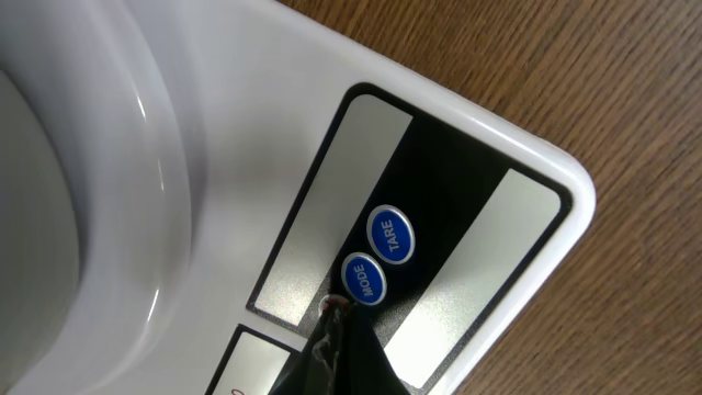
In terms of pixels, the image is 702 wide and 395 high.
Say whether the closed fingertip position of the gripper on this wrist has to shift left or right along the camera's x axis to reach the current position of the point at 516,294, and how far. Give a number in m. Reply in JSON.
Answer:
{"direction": "right", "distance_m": 0.041}

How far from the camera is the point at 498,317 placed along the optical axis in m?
0.088

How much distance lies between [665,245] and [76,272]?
0.471ft

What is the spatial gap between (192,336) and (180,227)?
40mm

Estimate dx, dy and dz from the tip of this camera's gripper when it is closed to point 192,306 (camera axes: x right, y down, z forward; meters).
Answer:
(-0.045, -0.003, 0.006)

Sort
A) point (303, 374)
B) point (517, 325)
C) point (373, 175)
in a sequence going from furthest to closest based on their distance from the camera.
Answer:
point (517, 325), point (373, 175), point (303, 374)

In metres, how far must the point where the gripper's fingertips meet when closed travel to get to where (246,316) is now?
0.029

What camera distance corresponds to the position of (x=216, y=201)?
9.0cm

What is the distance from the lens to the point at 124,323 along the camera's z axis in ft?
0.293

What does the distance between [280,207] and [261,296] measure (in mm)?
27

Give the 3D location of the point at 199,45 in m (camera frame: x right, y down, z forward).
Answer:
(-0.035, -0.035, 0.081)

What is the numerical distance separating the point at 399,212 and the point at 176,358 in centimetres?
8.4

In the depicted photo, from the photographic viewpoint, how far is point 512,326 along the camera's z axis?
0.103m

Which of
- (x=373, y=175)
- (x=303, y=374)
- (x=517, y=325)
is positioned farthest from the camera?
(x=517, y=325)

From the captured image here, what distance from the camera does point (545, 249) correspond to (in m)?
0.081

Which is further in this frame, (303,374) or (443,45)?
(443,45)

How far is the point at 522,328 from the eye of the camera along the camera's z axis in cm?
10.3

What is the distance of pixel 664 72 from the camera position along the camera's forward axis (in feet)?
0.263

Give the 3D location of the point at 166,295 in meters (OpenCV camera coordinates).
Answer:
(-0.047, 0.025, 0.089)

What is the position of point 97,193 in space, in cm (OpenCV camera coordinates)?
(-5.7, -0.1, 7.9)

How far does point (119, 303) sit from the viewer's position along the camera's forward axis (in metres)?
0.087

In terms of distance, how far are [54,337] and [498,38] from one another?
5.21 inches

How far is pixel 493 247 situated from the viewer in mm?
83

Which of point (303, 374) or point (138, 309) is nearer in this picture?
point (303, 374)

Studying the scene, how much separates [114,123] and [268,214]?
0.127 ft
